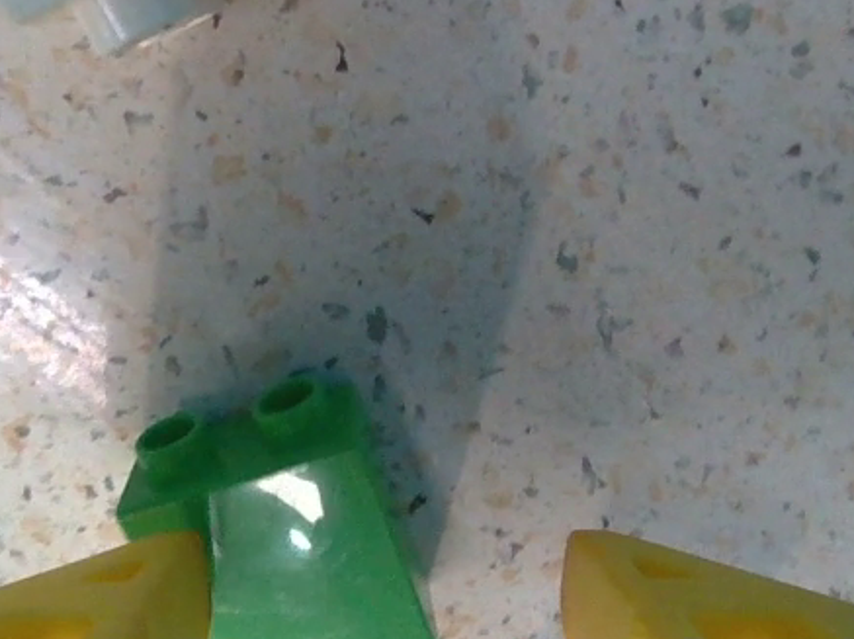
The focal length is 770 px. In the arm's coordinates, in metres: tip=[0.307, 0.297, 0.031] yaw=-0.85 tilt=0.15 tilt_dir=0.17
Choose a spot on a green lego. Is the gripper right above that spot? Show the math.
Green lego: at (317, 610)
Spot straight below the gripper: (383, 551)
Error right in the picture ≈ -0.009 m
Error up in the picture ≈ -0.008 m
Picture right, in the arm's axes = (cos(yaw), sin(yaw)) = (cos(-0.85), sin(-0.85)) = (0.660, -0.751)
Picture up, in the arm's axes = (-sin(yaw), cos(yaw)) = (0.751, 0.660)
Move = error right * picture right + error up * picture up = -0.009 * (0.660, -0.751) + (-0.008) * (0.751, 0.660) = (-0.012, 0.001) m
Target = tip + move = (0.307, 0.297) + (-0.012, 0.001) = (0.295, 0.298) m
Distance to move = sqrt((-0.012)^2 + 0.001^2) = 0.012 m
Lined up (within 0.02 m)? 0.012 < 0.02, so yes
